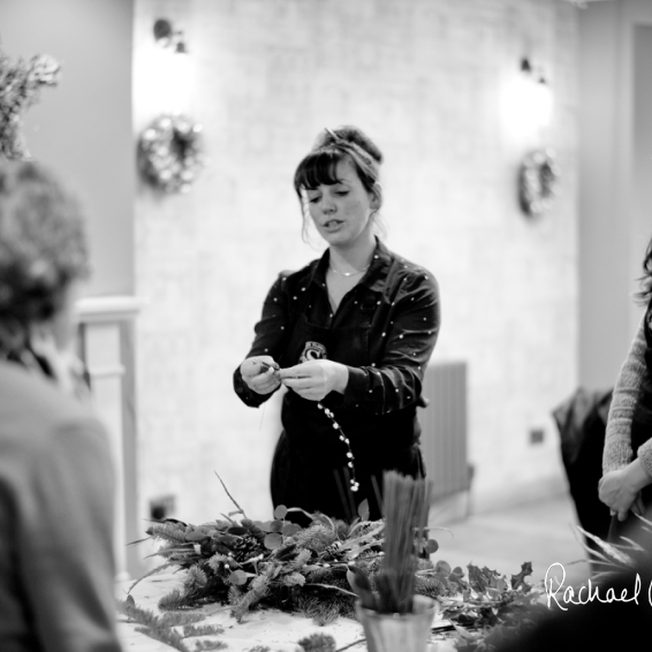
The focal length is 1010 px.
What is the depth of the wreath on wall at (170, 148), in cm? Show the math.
Opposite edges: (170, 113), (170, 193)
Real span ≈ 35.5 cm
Span in the image = 193 − 113 = 80 px
Depth = focal length × real span ÷ span in the image = 1010 × 35.5 ÷ 80 = 448.2 cm
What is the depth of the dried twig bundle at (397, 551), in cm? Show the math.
Opposite edges: (401, 473), (377, 612)
Real span ≈ 18.6 cm
Span in the image = √((401 − 377)² + (612 − 473)²) = 141 px
Depth = focal length × real span ÷ span in the image = 1010 × 18.6 ÷ 141 = 133.2 cm
